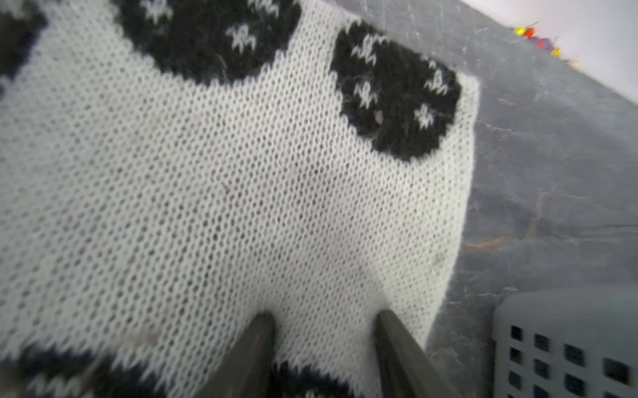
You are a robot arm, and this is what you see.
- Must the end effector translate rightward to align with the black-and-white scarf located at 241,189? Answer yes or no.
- no
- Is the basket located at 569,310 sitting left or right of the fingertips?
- right
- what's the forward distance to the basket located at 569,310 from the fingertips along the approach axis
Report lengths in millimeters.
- ~7 mm
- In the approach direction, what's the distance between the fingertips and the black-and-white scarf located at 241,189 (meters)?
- ~0.015 m
